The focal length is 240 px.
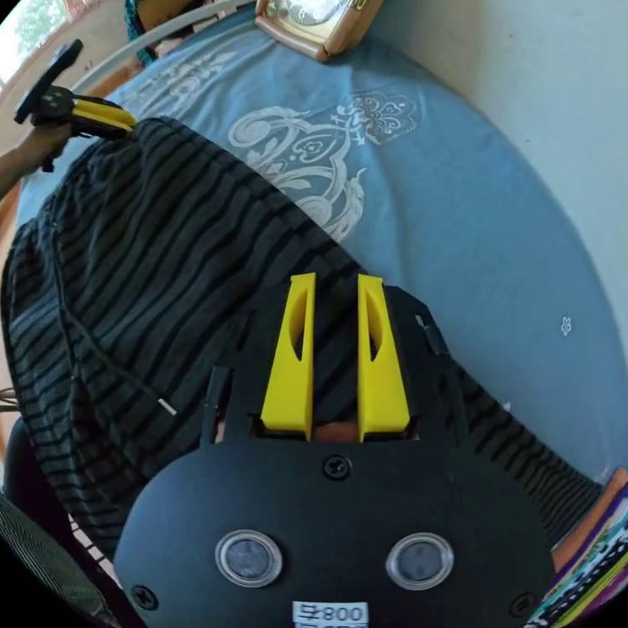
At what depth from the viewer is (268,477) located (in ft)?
0.157

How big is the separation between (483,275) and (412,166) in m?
0.150

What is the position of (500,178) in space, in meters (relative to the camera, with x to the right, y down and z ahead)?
(0.244, -0.172, 0.215)

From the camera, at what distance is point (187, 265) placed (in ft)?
0.704

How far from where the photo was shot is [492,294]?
0.206 m

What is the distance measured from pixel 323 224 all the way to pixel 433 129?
0.215 metres

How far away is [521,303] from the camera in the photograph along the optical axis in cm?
20.1

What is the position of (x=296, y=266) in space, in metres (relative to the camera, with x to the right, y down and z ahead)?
(-0.016, -0.040, 0.201)

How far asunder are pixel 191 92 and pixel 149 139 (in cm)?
18.7

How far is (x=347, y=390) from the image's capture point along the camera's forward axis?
0.634 feet

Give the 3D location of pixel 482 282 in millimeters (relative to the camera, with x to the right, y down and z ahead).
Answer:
(176, -29, 209)

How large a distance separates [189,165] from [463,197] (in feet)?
1.045

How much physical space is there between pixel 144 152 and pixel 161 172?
5.1 cm

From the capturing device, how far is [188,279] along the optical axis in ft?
0.696

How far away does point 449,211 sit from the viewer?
21.9 cm

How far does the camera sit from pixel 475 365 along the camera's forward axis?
203 millimetres

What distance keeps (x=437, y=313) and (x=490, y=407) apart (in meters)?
0.109

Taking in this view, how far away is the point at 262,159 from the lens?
0.798ft
